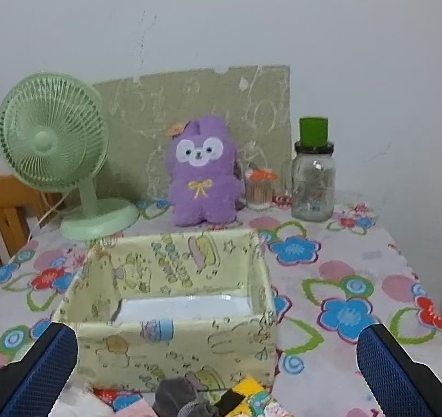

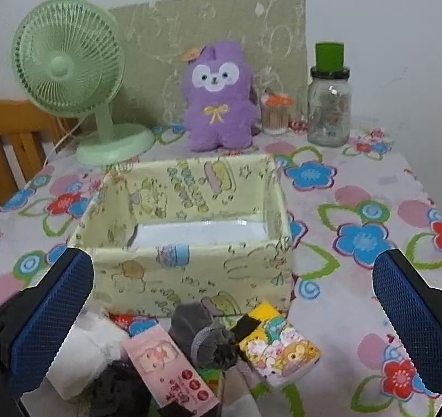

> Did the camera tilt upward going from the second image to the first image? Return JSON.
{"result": "yes"}
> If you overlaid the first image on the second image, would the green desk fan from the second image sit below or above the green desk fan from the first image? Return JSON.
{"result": "above"}
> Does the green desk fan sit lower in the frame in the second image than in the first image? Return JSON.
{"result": "no"}
